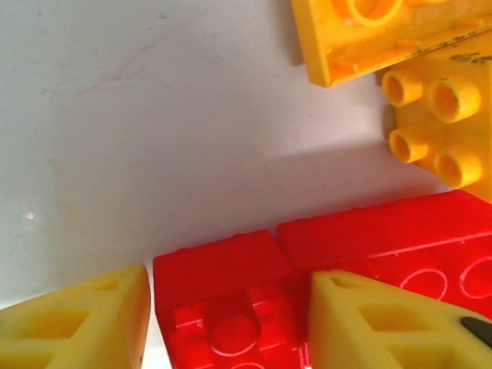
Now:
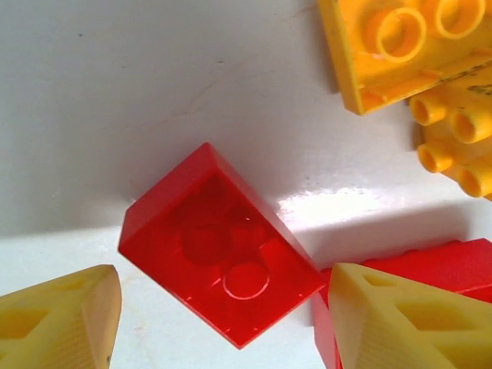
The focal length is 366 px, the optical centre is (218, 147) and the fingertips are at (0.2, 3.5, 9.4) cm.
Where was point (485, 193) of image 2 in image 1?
[466, 183]
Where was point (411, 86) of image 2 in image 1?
[386, 57]
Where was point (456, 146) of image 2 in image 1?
[433, 129]
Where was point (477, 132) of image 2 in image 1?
[461, 107]
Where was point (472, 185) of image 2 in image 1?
[452, 174]
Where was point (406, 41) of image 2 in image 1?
[381, 2]
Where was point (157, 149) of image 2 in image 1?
[84, 124]
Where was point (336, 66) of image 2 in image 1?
[300, 29]
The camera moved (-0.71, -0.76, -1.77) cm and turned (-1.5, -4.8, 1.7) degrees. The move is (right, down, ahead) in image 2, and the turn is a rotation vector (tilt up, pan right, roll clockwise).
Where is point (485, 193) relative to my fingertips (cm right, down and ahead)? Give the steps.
Same point in image 1: (466, 183)
Lens distortion: small
Without the rotation = (466, 183) rotated by (1.5, 4.8, -1.7) degrees = (514, 167)
Parallax in x = 514 - 485 = 29 px
Pixels from centre = 514 - 218 = 296 px
Depth = (focal length * move right - pixels from centre * move ahead) / parallax = (366 * (-0.71) - 296 * (-1.77)) / 29 = (-259.86 - (-523.92)) / 29 = 264.06 / 29 = 9.1 cm
Right of the camera = (x - centre x) * depth / focal length = (485 - 218) * 9.1 / 366 = 6.6 cm
Down from the camera = (y - centre y) * depth / focal length = (193 - 147) * 9.1 / 366 = 1.1 cm
Offset = (right, down, depth) - fingertips = (6.6, 1.1, 9.1) - (0.2, 3.5, 9.4) = (6.4, -2.4, -0.3) cm
Between the fingers? no
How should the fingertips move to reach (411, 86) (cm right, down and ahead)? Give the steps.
Same point in image 1: (386, 57)
Lens distortion: small
Without the rotation = (386, 57) rotated by (1.5, 4.8, -1.7) degrees = (423, 37)
Parallax in y = 37 - 86 = -49 px
Pixels from centre = 37 - 147 = -110 px
Depth = (focal length * move down - pixels from centre * move ahead) / parallax = (366 * (-0.76) - (-110) * (-1.77)) / (-49) = (-278.16 - 194.7) / (-49) = -472.86 / (-49) = 9.7 cm
Right of the camera = (x - centre x) * depth / focal length = (411 - 218) * 9.7 / 366 = 5.1 cm
Down from the camera = (y - centre y) * depth / focal length = (86 - 147) * 9.7 / 366 = -1.6 cm
Offset = (right, down, depth) - fingertips = (5.1, -1.6, 9.7) - (0.2, 3.5, 9.4) = (4.9, -5.1, 0.3) cm
Between the fingers? no
